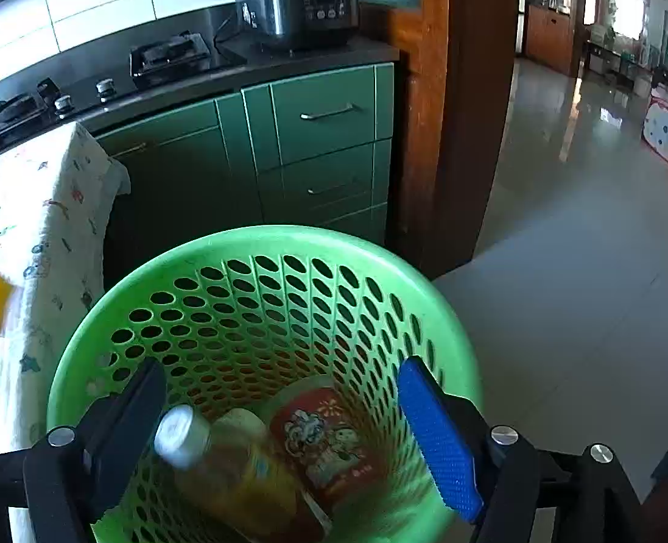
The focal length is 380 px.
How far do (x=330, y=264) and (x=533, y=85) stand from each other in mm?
3956

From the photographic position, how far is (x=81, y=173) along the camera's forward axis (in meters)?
0.437

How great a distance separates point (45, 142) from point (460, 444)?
2.239 ft

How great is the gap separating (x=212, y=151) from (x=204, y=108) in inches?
3.96

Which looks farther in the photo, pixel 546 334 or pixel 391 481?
pixel 546 334

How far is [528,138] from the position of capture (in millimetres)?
2158

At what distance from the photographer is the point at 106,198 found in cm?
51.2

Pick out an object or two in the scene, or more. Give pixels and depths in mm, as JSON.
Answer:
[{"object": "green cabinets", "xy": [316, 142], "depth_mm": 858}, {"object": "red wrapper", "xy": [329, 447], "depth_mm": 303}, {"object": "table", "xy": [36, 209], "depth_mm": 311}]

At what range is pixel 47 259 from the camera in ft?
0.875

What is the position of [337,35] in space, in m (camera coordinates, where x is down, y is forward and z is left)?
(-0.550, 0.755, -0.027)

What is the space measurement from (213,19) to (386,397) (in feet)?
3.913

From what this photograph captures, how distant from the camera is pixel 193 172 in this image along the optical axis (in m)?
0.755

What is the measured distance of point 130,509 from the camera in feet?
0.567

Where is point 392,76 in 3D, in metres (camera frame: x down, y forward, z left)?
(-0.475, 0.832, -0.158)

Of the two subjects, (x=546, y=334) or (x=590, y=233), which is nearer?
(x=546, y=334)

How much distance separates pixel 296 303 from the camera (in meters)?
0.330

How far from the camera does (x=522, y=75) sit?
3328 mm

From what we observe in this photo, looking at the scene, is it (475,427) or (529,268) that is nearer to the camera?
(475,427)
